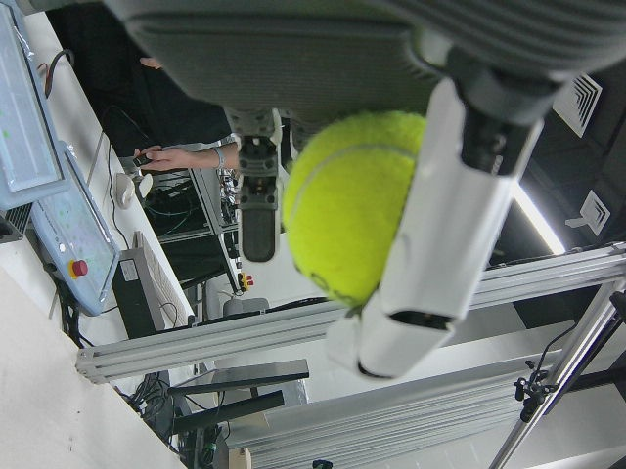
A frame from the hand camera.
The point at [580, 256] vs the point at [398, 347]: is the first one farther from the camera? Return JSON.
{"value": true}
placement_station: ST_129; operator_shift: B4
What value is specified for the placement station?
ST_129
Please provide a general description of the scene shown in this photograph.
A robotic gripper with black and white fingers holds a bright yellow-green tennis ball close to the camera. The view is tilted and shows a workspace with metal framing, cables and white surfaces, as well as a person in dark clothing. The ceiling is dark, with a bright strip light and square vents.
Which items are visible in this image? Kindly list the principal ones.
Tennis ball, gripper, metal frame, red button, cables, person, strip light, ceiling vents
